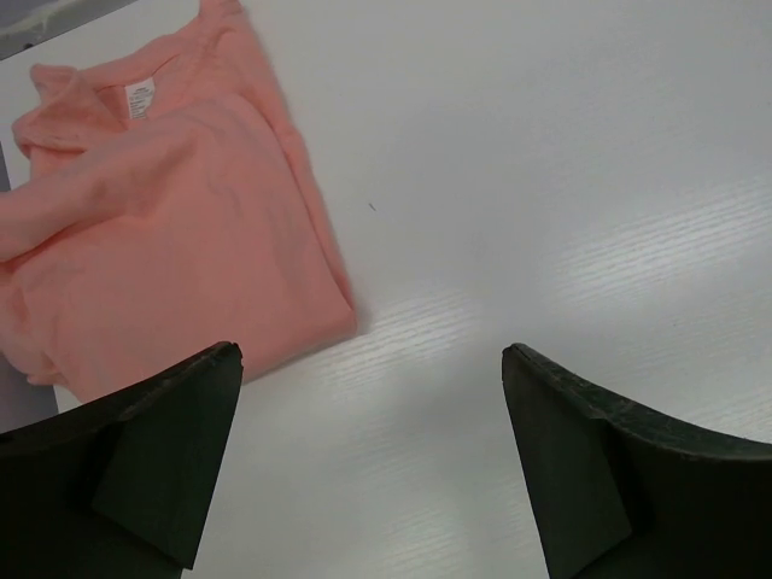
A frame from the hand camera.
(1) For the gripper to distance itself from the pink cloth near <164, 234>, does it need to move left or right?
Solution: right
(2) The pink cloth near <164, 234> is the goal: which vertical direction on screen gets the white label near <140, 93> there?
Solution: down
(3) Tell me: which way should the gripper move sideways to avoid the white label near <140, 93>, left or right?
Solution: right
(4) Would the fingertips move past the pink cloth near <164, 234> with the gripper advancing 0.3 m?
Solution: yes
